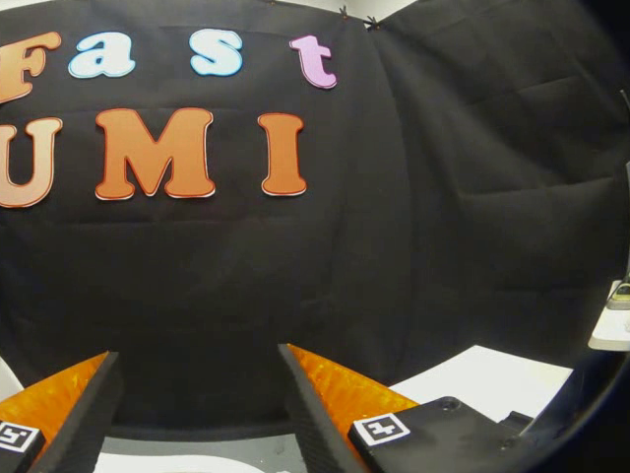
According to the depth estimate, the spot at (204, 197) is 1027 mm from the camera.
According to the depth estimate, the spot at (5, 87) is 651 mm from the camera.
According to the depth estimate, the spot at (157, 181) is 943 mm from the camera.
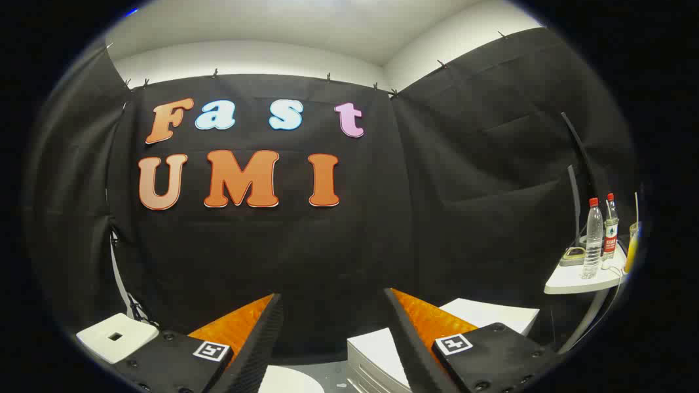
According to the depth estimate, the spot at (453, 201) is 1153 mm from the camera.
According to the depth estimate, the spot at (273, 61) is 1884 mm from the camera.
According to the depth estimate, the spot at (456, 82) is 1077 mm from the camera.
